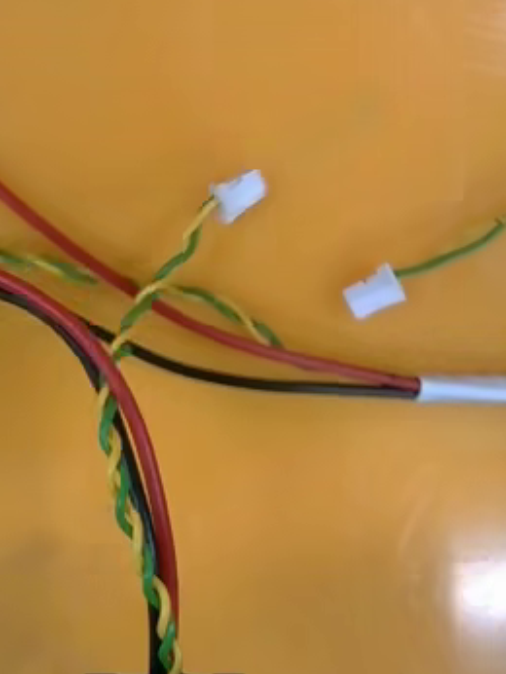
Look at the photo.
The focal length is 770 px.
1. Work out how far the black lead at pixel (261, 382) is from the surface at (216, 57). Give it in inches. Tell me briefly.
1.9 inches or so.
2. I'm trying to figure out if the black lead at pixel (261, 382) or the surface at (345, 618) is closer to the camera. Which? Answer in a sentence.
The black lead at pixel (261, 382) is nearer the lens.
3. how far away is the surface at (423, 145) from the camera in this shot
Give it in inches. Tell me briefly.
Looks like 4.5 inches.
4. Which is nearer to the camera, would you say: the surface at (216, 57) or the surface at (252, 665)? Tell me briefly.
Going with the surface at (216, 57).
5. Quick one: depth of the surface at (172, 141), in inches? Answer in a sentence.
That's 4.4 inches.
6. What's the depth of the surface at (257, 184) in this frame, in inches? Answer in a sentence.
It's roughly 4.4 inches from the lens.
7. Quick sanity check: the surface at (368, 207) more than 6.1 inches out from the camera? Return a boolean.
False
